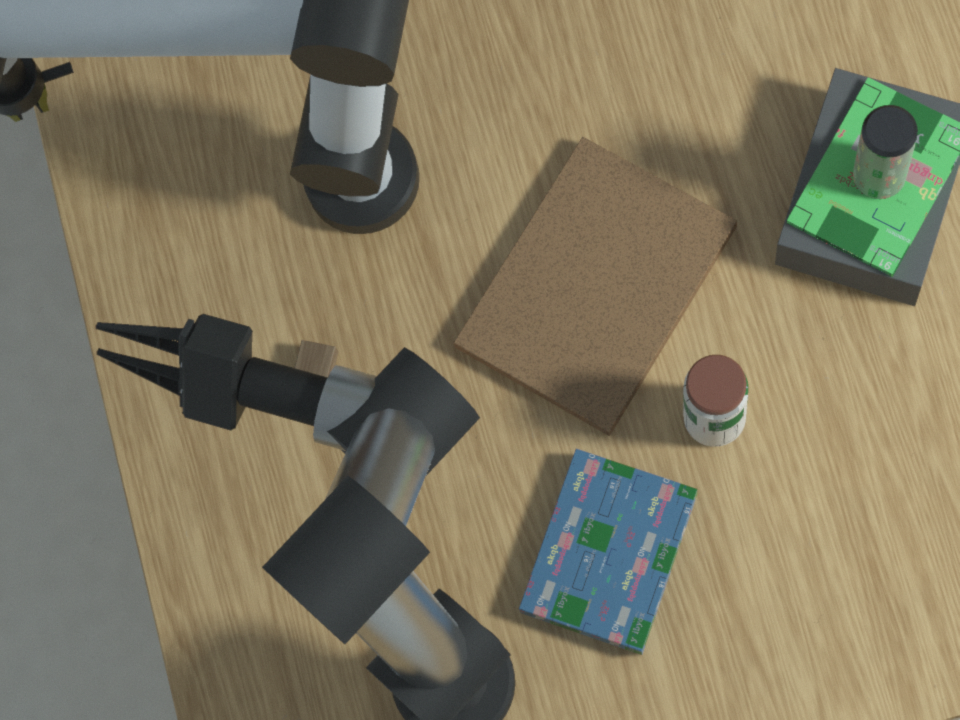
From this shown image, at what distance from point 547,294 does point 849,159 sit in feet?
1.099

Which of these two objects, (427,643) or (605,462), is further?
(605,462)

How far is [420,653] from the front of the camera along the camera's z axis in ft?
6.882

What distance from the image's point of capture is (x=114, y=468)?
11.142 feet

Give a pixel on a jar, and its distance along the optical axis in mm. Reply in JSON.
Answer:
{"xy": [715, 400], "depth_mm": 2309}

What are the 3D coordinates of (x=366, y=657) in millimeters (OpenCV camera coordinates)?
(-114, 299, 2422)

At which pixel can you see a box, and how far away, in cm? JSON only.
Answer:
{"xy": [595, 285], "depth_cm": 247.7}

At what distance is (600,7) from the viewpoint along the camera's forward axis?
257.8 cm

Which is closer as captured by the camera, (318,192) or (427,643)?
(427,643)

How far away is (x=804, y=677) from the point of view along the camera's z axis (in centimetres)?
238.0

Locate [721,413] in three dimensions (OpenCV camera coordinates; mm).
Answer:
(232, 51, 2313)

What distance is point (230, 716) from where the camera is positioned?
2.418 meters

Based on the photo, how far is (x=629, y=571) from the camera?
239.3cm

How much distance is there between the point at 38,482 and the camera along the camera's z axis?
11.156 ft

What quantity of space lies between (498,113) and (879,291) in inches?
17.47

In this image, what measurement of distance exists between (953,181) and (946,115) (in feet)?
0.232

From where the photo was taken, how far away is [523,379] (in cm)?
245.8

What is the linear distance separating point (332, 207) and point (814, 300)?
1.665ft

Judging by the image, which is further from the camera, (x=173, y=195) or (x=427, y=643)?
(x=173, y=195)
